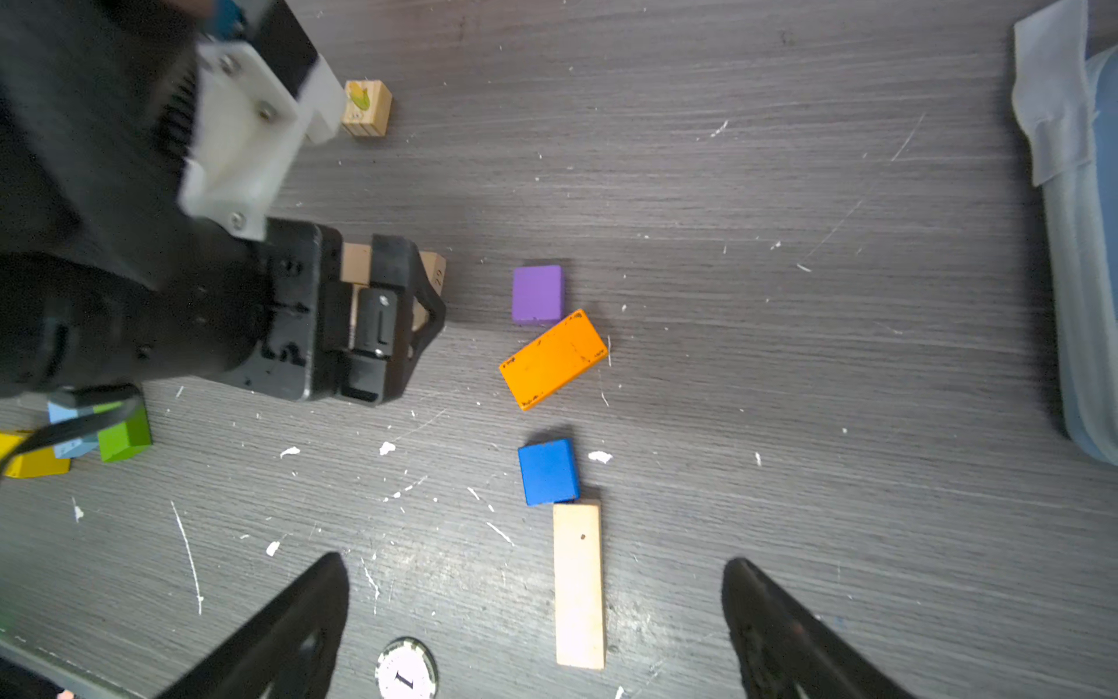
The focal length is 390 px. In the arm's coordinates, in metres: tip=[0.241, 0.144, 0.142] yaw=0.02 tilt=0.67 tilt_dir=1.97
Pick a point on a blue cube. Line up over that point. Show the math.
Blue cube: at (547, 472)
Spot straight below the gripper: (598, 483)
Error right in the picture ≈ -0.026 m
Error up in the picture ≈ 0.008 m
Picture right, in the arm's axes = (cos(yaw), sin(yaw)) = (cos(0.02), sin(0.02)) = (1.000, 0.020)
Picture up, in the arm's axes = (-sin(yaw), cos(yaw)) = (-0.020, 1.000)
Move = error right × picture right + error up × picture up = -0.026 × (1.000, 0.020) + 0.008 × (-0.020, 1.000) = (-0.026, 0.007) m
New position = tip + move = (0.241, 0.144) + (-0.026, 0.007) = (0.215, 0.151) m
Distance to move = √((-0.026)² + 0.007²) = 0.027 m
Lined up to begin with (within 0.02 m)? 0.027 ≥ 0.02, so no
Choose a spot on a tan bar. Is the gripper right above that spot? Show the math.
Tan bar: at (580, 588)
Spot straight below the gripper: (598, 483)
Error right in the picture ≈ -0.009 m
Error up in the picture ≈ -0.048 m
Picture right, in the arm's axes = (cos(yaw), sin(yaw)) = (cos(0.02), sin(0.02)) = (1.000, 0.020)
Picture up, in the arm's axes = (-sin(yaw), cos(yaw)) = (-0.020, 1.000)
Move = error right × picture right + error up × picture up = -0.009 × (1.000, 0.020) + (-0.048) × (-0.020, 1.000) = (-0.008, -0.048) m
New position = tip + move = (0.241, 0.144) + (-0.008, -0.048) = (0.233, 0.096) m
Distance to move = √((-0.008)² + (-0.048)²) = 0.049 m
Lined up (within 0.02 m)? 0.049 ≥ 0.02, so no
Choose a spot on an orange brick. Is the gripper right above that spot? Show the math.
Orange brick: at (554, 358)
Spot straight below the gripper: (598, 483)
Error right in the picture ≈ -0.021 m
Error up in the picture ≈ 0.065 m
Picture right, in the arm's axes = (cos(yaw), sin(yaw)) = (cos(0.02), sin(0.02)) = (1.000, 0.020)
Picture up, in the arm's axes = (-sin(yaw), cos(yaw)) = (-0.020, 1.000)
Move = error right × picture right + error up × picture up = -0.021 × (1.000, 0.020) + 0.065 × (-0.020, 1.000) = (-0.022, 0.065) m
New position = tip + move = (0.241, 0.144) + (-0.022, 0.065) = (0.219, 0.209) m
Distance to move = √((-0.022)² + 0.065²) = 0.069 m
Lined up (within 0.02 m)? 0.069 ≥ 0.02, so no
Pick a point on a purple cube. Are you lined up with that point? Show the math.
Purple cube: at (537, 294)
Spot straight below the gripper: (598, 483)
Error right in the picture ≈ -0.030 m
Error up in the picture ≈ 0.101 m
Picture right, in the arm's axes = (cos(yaw), sin(yaw)) = (cos(0.02), sin(0.02)) = (1.000, 0.020)
Picture up, in the arm's axes = (-sin(yaw), cos(yaw)) = (-0.020, 1.000)
Move = error right × picture right + error up × picture up = -0.030 × (1.000, 0.020) + 0.101 × (-0.020, 1.000) = (-0.032, 0.100) m
New position = tip + move = (0.241, 0.144) + (-0.032, 0.100) = (0.209, 0.244) m
Distance to move = √((-0.032)² + 0.100²) = 0.105 m
Lined up (within 0.02 m)? 0.105 ≥ 0.02, so no
